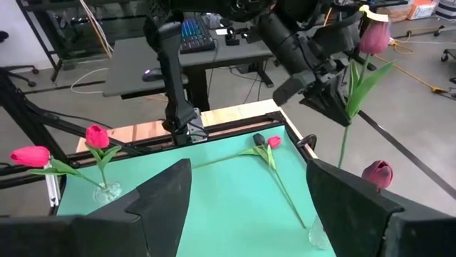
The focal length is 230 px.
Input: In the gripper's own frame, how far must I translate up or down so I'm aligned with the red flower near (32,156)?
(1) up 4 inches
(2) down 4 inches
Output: 2
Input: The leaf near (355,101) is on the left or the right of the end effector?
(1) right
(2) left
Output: 1
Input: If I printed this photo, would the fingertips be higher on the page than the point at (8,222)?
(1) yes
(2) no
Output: 1
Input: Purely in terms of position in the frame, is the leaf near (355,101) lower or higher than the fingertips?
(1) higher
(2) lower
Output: 1
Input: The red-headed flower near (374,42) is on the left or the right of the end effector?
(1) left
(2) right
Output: 2
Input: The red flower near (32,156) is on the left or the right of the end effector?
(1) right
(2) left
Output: 2
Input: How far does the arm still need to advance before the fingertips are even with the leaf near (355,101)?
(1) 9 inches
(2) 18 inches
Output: 1
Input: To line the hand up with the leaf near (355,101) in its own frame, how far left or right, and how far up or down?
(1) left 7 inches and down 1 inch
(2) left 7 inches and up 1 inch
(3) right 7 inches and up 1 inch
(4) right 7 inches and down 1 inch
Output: 4
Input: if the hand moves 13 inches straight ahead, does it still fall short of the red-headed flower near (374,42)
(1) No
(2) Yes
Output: 1
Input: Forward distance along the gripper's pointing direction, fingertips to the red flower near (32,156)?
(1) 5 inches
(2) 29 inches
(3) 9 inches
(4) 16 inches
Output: 3
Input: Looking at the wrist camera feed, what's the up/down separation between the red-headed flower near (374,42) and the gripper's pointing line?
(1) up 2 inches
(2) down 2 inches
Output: 1
